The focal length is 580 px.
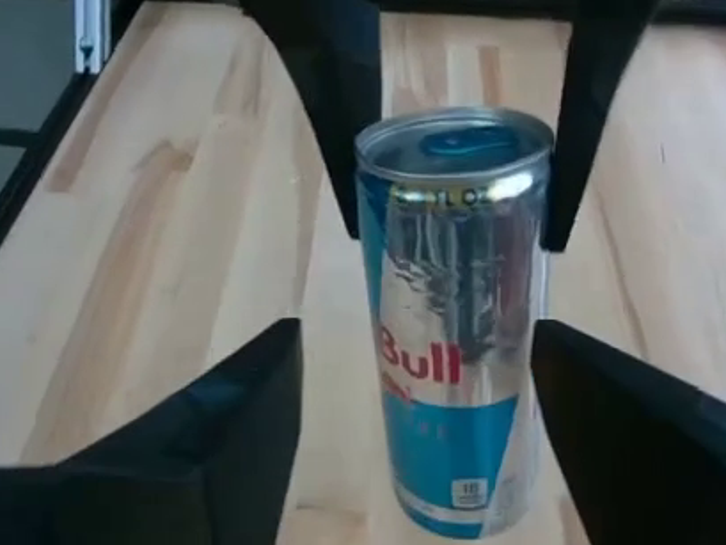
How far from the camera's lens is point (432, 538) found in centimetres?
25.7

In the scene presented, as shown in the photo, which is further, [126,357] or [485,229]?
[126,357]

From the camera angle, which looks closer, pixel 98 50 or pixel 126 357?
pixel 126 357

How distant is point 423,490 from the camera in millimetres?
178

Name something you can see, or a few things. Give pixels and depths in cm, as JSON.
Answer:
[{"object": "can", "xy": [455, 345], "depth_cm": 14.8}]

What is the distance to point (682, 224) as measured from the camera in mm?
363

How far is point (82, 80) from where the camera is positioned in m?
0.44

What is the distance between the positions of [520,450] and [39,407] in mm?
239

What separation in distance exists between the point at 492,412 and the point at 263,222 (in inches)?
9.30

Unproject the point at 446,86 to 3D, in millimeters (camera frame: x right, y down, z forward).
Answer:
(66, -148, 447)

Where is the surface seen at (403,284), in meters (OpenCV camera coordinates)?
(0.010, 0.003, 0.144)

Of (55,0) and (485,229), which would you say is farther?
(55,0)

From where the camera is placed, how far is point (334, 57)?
0.15 m

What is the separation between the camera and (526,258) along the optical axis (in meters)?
0.14

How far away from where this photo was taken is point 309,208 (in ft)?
1.21

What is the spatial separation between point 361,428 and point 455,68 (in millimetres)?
311

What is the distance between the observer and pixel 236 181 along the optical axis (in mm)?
383
